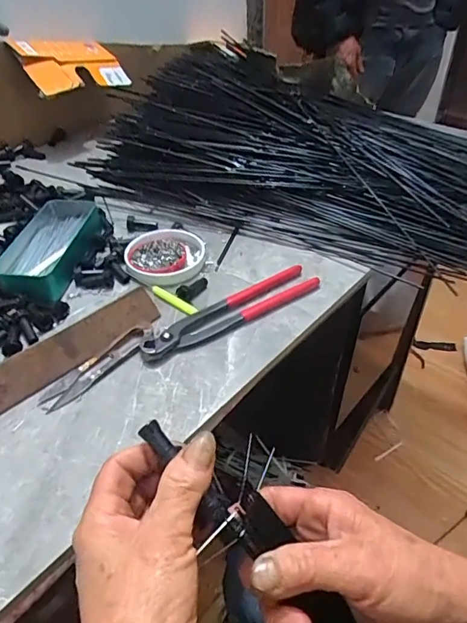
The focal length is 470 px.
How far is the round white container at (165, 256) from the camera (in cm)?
54.7
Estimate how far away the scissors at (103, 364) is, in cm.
42.9
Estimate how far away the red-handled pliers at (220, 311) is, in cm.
46.7
